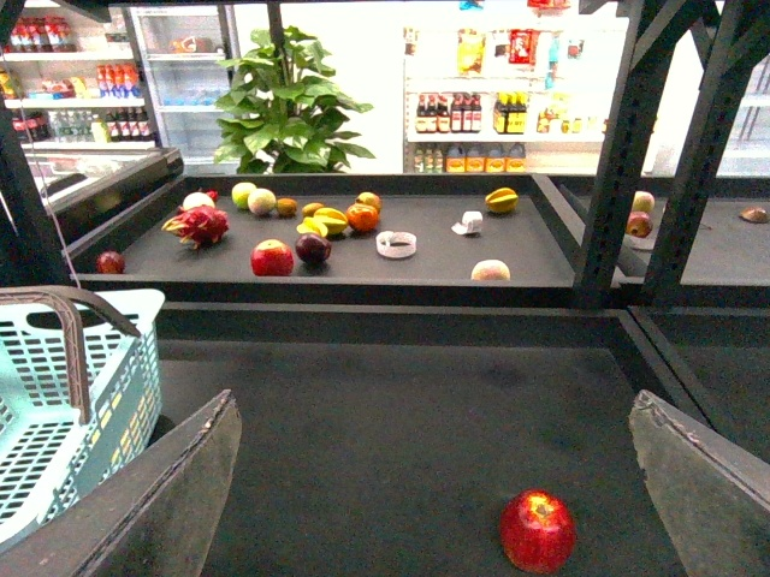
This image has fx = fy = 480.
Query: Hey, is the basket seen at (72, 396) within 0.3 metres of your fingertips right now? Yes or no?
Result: no
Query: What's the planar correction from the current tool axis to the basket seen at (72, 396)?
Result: left by 0.294 metres; down by 0.227 metres
